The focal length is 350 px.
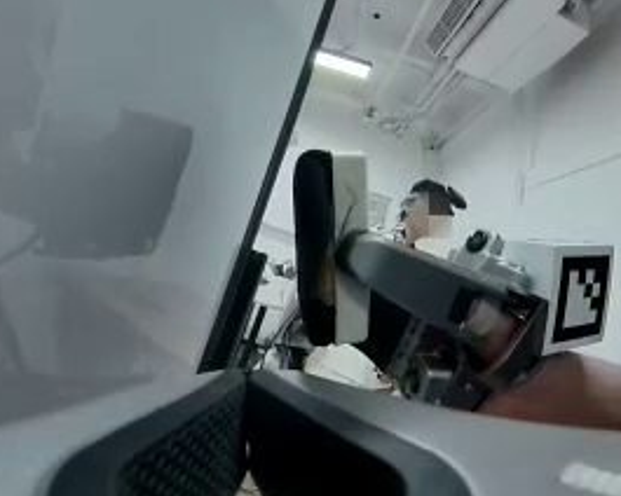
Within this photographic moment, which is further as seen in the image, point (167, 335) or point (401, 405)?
point (167, 335)

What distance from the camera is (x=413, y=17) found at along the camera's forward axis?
8.666 ft

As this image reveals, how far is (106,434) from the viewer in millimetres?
63

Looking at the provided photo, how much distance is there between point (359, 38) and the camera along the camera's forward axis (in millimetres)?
3092

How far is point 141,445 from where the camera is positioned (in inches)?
2.43

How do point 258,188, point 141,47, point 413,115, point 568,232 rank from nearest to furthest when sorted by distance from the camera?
point 141,47 → point 258,188 → point 568,232 → point 413,115

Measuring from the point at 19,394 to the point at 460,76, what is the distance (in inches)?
138.32

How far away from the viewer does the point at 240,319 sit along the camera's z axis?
31.8cm

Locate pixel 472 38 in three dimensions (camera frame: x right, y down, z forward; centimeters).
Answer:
(117.7, -141.0, 215.6)

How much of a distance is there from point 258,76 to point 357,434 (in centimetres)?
22.9

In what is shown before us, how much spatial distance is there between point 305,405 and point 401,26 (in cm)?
346.8

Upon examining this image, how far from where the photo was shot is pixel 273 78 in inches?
9.92

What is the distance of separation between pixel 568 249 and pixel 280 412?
199mm

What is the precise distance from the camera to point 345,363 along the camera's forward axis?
133.7 centimetres

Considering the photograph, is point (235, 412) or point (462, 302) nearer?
point (235, 412)

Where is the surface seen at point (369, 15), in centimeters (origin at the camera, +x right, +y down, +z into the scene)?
(59.2, -206.1, 278.6)

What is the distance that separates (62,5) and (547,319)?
27.7 cm

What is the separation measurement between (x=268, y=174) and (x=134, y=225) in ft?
0.55

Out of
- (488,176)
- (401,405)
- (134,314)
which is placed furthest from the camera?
(488,176)

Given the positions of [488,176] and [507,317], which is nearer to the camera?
[507,317]

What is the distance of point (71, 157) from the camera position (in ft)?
0.35

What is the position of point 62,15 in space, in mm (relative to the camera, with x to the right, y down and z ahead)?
(-79, -75, 81)

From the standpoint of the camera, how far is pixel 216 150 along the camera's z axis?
208 mm
